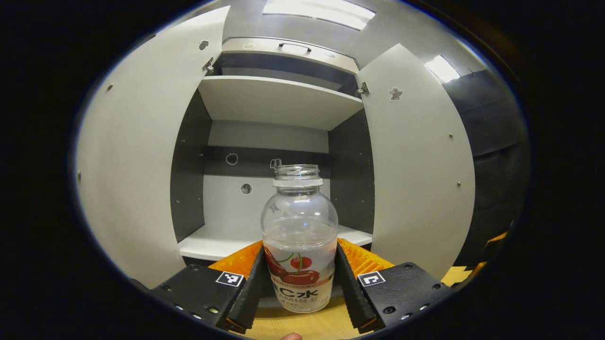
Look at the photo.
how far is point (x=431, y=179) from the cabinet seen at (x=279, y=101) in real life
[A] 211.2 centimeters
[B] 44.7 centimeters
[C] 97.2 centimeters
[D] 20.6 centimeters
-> B
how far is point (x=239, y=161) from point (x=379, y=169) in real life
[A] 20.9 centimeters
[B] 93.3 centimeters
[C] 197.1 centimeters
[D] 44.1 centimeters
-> D
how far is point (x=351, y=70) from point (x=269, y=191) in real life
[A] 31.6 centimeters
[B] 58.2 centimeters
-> B
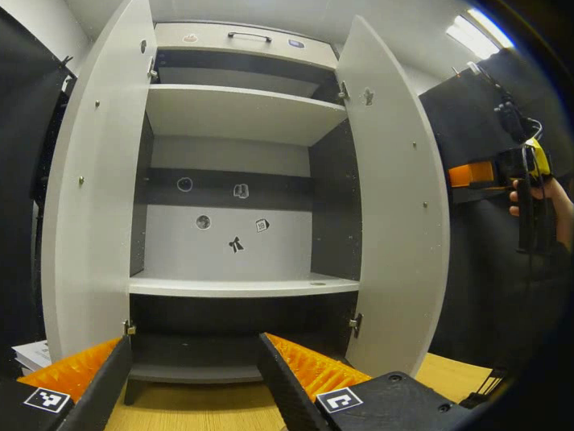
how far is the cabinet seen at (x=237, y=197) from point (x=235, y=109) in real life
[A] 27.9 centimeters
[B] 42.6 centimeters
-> A
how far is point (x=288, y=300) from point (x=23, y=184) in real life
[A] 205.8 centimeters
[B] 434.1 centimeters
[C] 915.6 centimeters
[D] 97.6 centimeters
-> D
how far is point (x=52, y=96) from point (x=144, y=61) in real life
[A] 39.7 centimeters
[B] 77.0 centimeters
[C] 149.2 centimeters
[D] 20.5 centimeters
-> B
